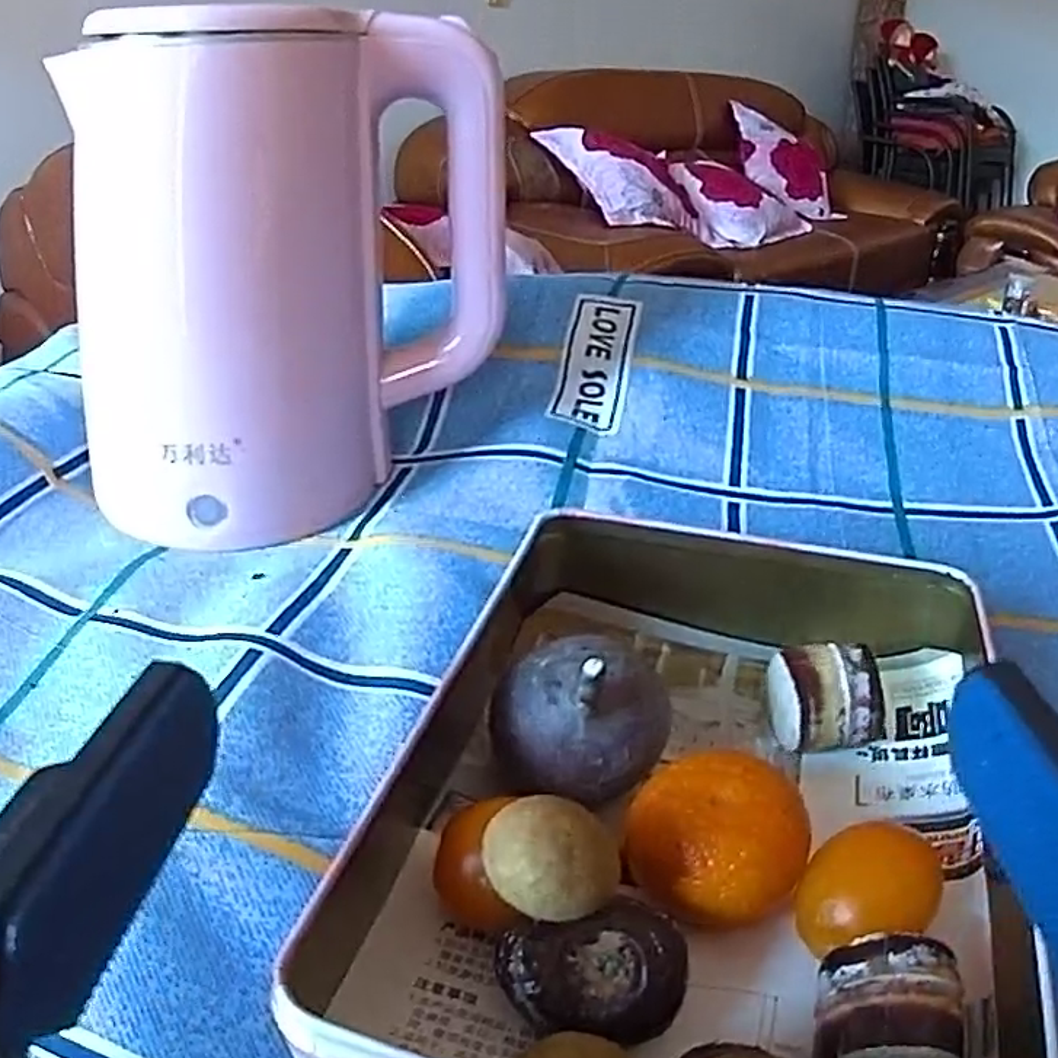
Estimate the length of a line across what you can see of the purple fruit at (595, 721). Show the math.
Actual span ≈ 4.8 cm
Edge pixels: (492, 697), (669, 739)
Span in pixels = √((669 − 492)² + (739 − 697)²) = 182 px
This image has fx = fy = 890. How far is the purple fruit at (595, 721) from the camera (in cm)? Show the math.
Distance from the camera = focal length × actual span / span in pixels = 890 × 4.8 / 182 = 23.5 cm
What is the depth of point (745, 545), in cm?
29.0
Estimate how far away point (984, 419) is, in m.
0.44
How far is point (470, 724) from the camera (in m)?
0.25
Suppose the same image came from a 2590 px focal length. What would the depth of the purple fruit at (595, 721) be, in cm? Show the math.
Distance from the camera = focal length × actual span / span in pixels = 2590 × 4.8 / 182 = 68.3 cm
